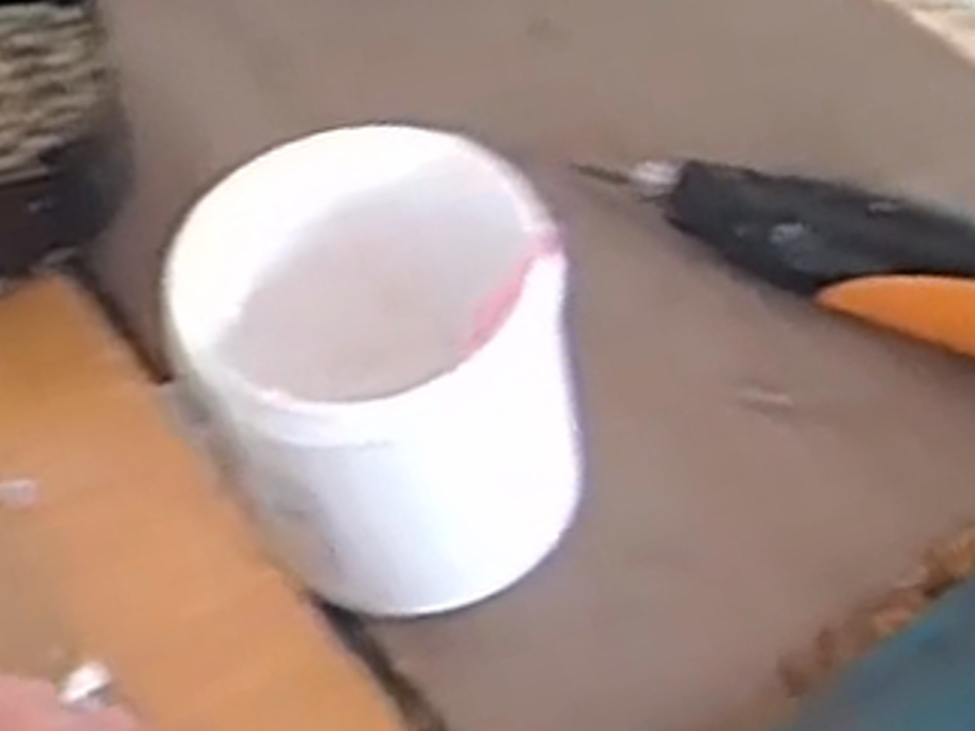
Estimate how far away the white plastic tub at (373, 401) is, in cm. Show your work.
Endpoints: (373, 124), (373, 618)
Actual size ≈ 13.5 cm
Apparent size = 618 - 124 = 494 px
Focal length ≈ 1990 px
Distance = focal length · actual size / apparent size = 1990 · 13.5 / 494 = 54.4 cm
